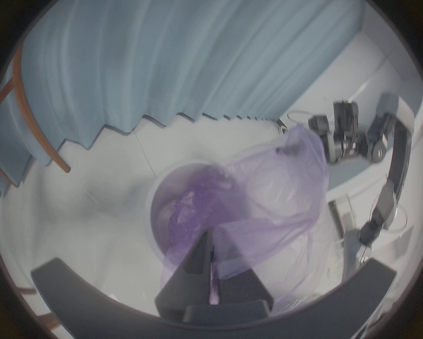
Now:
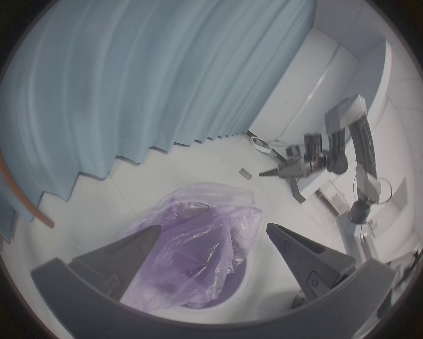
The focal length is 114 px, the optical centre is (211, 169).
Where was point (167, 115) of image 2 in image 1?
[200, 82]
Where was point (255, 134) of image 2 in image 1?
[285, 125]
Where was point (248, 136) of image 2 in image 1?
[278, 125]
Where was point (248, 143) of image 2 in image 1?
[277, 132]
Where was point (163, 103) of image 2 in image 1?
[198, 70]
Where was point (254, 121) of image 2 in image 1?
[287, 111]
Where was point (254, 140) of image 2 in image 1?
[283, 130]
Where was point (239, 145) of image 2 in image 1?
[267, 131]
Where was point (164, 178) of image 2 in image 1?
[187, 144]
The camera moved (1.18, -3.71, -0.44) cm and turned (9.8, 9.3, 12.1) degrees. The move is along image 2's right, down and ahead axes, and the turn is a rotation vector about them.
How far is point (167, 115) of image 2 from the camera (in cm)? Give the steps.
Same point in image 1: (200, 82)
Lens distortion: too large to triangulate
Depth by eye ≈ 52.1 cm
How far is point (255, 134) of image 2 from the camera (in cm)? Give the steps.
Same point in image 1: (285, 125)
Lens distortion: too large to triangulate
Depth by eye ≈ 207.1 cm
